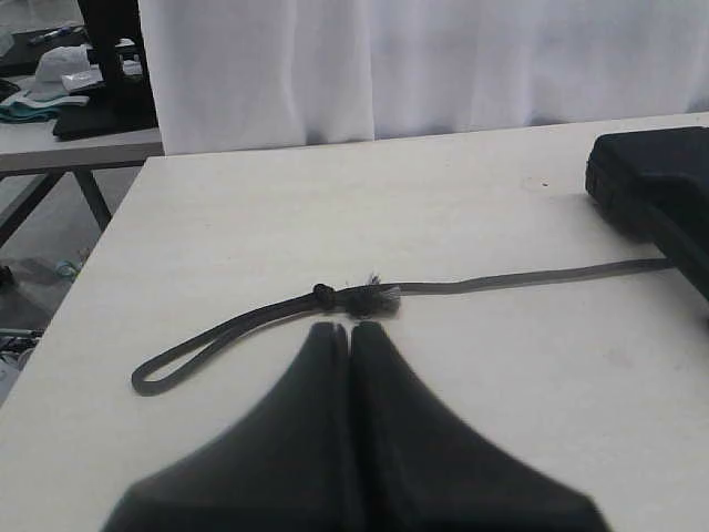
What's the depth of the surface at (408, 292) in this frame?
around 0.415 m
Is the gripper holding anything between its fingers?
No, the gripper's fingers are closed together and don't appear to be holding anything.
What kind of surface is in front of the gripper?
It is a pale, off-white tabletop.
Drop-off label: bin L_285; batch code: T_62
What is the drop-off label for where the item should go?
Bin L_285
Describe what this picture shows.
A dark cord with a loop at one end and a frayed, knotted section lies on a pale table, with a black gripper in the foreground, a black object at the right and a white curtain behind.
